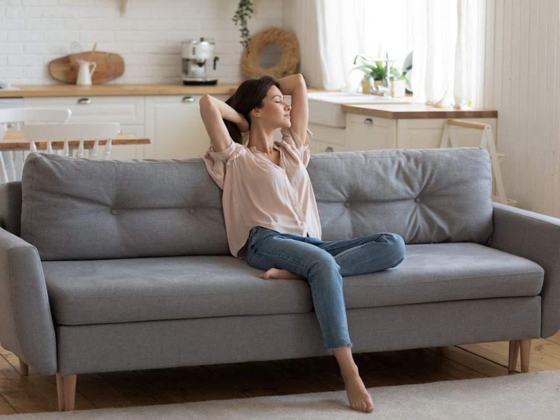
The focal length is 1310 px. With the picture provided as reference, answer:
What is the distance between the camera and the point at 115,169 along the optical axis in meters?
4.56

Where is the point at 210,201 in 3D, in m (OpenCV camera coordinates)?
(-0.25, -0.03, 4.69)

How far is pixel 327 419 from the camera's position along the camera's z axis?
386 cm

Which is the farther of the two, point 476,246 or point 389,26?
point 389,26

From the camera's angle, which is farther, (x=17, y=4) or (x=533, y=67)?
(x=17, y=4)

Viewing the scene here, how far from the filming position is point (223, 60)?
33.6 feet

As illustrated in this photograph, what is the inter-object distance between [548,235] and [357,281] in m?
0.82

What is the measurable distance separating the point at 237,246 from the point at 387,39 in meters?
4.34

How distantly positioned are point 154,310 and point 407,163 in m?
1.55

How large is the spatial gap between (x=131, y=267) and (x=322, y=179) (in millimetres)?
944

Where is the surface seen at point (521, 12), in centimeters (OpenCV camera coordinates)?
(117, -96, 636)

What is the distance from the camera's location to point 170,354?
3971mm

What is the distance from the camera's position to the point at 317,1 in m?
9.20

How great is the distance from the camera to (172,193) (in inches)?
182

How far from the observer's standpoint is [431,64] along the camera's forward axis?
7.41 m

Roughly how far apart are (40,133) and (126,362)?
2.21m

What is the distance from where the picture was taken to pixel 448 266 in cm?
436

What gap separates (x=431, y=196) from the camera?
5.09 metres

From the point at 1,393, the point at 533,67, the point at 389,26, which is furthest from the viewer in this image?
the point at 389,26

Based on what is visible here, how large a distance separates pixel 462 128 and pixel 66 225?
296 centimetres

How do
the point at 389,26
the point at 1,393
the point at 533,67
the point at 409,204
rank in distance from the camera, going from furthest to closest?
1. the point at 389,26
2. the point at 533,67
3. the point at 409,204
4. the point at 1,393

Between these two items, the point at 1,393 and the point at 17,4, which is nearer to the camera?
the point at 1,393

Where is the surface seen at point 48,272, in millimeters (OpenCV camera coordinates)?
(-726, 198, 4105)
